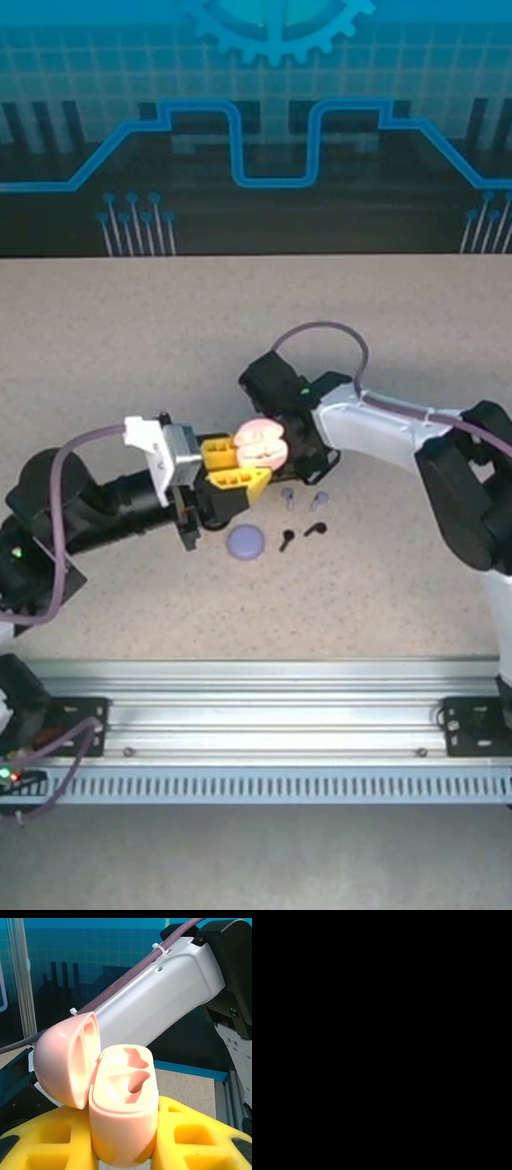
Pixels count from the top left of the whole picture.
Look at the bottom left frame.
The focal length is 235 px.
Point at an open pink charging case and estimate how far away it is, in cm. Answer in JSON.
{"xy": [122, 1107], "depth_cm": 6.0}
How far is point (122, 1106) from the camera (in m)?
0.06
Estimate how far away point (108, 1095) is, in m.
0.07
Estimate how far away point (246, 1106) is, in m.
0.39
